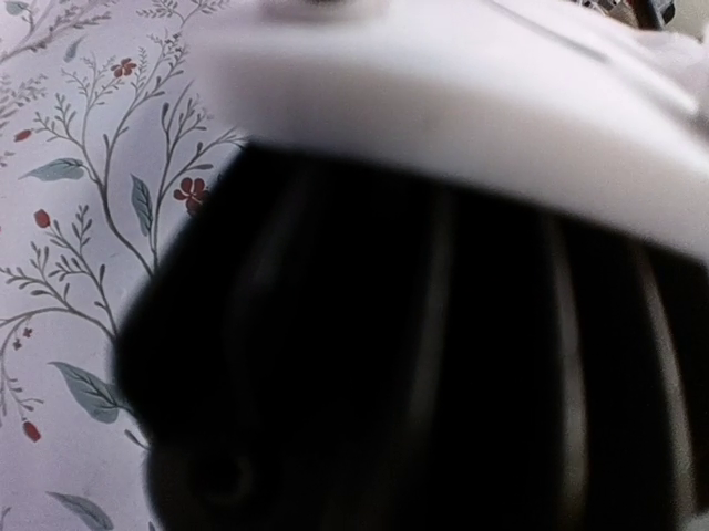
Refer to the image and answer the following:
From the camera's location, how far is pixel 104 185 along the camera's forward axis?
0.435 feet

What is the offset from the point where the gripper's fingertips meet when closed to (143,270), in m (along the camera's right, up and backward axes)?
(-0.079, 0.048, -0.035)

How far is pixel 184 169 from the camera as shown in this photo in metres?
0.148

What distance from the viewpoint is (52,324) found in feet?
0.354

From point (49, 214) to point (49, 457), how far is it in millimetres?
94

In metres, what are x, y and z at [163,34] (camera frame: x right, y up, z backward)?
(-0.106, 0.127, -0.169)

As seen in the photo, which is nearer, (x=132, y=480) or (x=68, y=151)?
(x=132, y=480)

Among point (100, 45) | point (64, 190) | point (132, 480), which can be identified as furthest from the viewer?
point (100, 45)

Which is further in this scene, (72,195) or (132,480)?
(72,195)

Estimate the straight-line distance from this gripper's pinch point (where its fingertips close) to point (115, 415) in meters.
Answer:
0.084

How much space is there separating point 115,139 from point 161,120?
0.077 ft

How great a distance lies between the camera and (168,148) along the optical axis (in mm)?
149

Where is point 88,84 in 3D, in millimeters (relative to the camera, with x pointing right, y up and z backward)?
(-131, 88, -143)

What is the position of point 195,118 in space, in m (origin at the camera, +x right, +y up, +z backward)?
(-0.073, 0.066, -0.158)

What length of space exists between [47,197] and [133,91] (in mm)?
67

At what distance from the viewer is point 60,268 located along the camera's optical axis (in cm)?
11.5

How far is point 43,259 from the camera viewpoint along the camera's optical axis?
113mm

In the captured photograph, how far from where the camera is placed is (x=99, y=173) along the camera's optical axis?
13.3 cm

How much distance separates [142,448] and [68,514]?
4.2cm

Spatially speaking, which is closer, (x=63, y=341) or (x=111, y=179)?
(x=63, y=341)

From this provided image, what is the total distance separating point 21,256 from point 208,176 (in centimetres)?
8.8

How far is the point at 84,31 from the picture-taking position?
0.151 meters

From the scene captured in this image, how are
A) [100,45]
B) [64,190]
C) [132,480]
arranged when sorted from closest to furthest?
[132,480] < [64,190] < [100,45]

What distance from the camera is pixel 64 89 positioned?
13.7 centimetres

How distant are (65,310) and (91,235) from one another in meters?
0.031

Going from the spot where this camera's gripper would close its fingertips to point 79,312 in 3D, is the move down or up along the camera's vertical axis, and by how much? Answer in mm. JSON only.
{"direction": "up", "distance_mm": 33}
